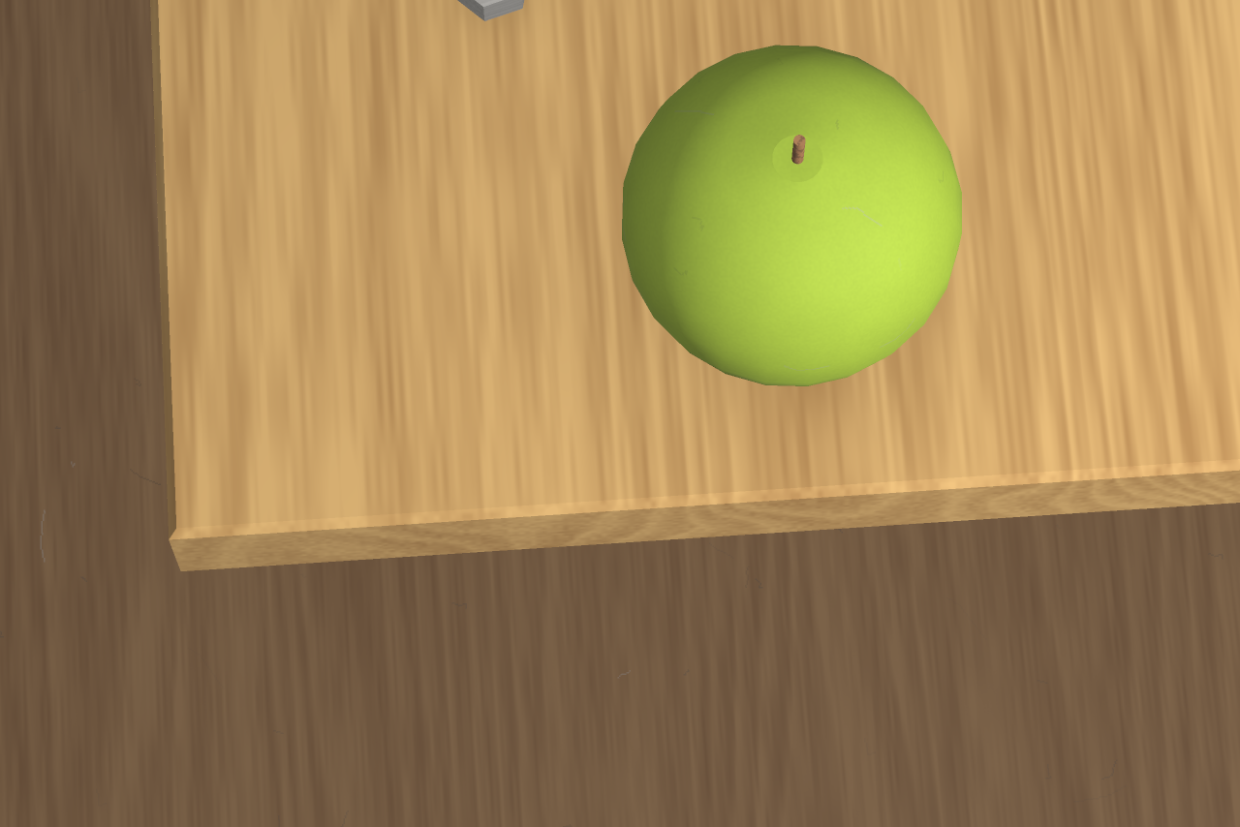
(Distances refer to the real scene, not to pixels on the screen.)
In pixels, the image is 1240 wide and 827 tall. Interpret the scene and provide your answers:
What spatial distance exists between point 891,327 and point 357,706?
0.86 meters

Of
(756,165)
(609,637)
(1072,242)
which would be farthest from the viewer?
(609,637)

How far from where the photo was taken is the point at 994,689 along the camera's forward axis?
1695 mm

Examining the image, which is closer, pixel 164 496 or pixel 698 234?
pixel 698 234

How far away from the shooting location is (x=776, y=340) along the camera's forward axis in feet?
2.81

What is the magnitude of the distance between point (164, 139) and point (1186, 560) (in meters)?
0.87

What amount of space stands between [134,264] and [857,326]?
935mm

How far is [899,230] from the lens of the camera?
2.796ft

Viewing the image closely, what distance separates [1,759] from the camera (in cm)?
168.7

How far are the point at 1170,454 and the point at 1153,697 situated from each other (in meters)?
0.81

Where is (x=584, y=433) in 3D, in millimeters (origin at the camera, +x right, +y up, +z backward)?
(-8, -4, -902)

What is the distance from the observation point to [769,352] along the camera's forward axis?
2.822ft

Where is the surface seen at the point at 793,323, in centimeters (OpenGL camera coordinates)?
(3.6, 1.9, -85.3)

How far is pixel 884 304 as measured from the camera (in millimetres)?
856

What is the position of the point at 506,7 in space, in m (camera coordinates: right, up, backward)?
(-0.026, 0.093, -0.929)

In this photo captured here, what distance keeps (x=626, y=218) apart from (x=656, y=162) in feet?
0.06

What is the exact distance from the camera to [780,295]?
33.45 inches

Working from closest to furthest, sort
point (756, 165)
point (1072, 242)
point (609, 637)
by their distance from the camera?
point (756, 165) < point (1072, 242) < point (609, 637)

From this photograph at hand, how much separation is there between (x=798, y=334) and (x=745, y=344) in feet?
0.04

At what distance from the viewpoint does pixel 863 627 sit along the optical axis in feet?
5.59

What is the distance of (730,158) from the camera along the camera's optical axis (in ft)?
2.79

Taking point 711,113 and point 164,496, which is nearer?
point 711,113
